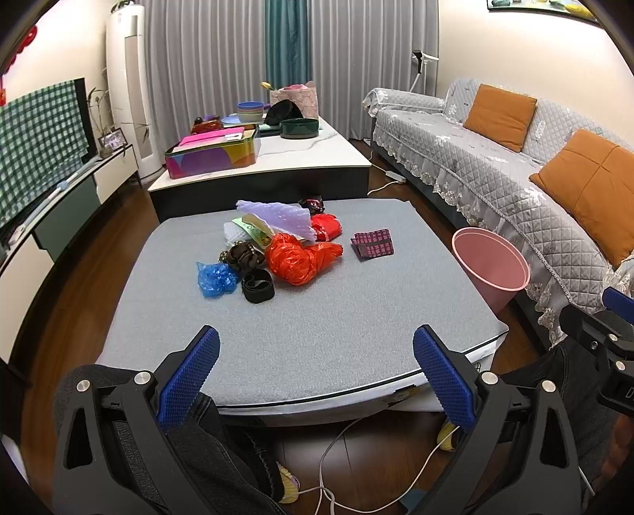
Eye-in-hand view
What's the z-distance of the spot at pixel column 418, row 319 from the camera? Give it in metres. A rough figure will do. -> 0.35
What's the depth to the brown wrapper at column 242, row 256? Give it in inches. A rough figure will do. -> 15
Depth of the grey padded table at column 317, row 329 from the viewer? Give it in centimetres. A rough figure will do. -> 34
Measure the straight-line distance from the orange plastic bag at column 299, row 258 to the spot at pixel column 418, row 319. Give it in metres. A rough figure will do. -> 0.21
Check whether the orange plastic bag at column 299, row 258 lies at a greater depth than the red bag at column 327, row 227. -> no
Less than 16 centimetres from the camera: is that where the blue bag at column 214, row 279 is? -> no
